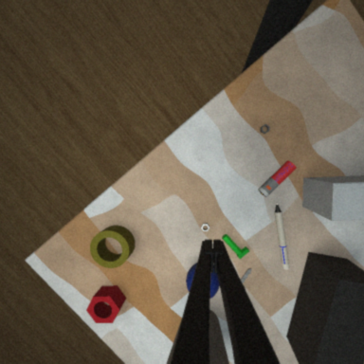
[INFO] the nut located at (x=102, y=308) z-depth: 260 millimetres.
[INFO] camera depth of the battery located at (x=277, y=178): 199 millimetres.
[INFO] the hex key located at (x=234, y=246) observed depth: 222 millimetres.
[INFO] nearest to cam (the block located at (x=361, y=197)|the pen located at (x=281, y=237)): The block.
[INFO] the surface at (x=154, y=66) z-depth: 946 millimetres.
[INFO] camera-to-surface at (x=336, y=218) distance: 155 millimetres.
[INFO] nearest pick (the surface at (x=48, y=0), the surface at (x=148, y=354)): The surface at (x=148, y=354).
